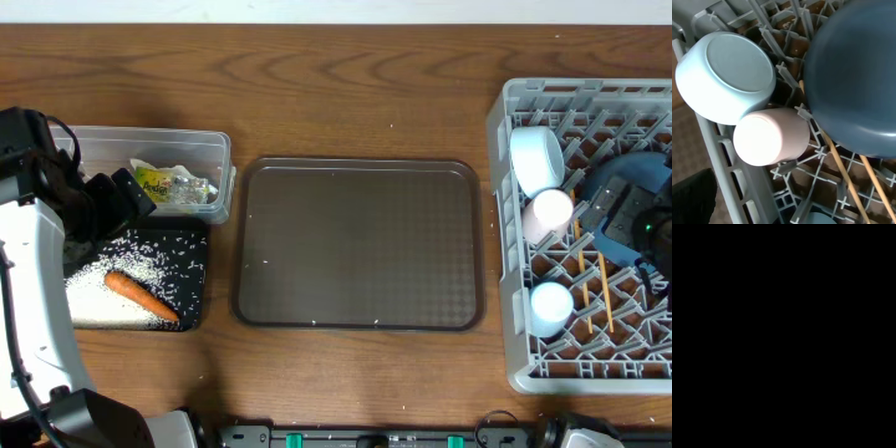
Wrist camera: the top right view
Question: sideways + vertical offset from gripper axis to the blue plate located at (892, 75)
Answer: right by 3.2 inches, then up by 0.8 inches

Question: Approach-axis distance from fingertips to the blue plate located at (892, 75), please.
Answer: about 4.9 inches

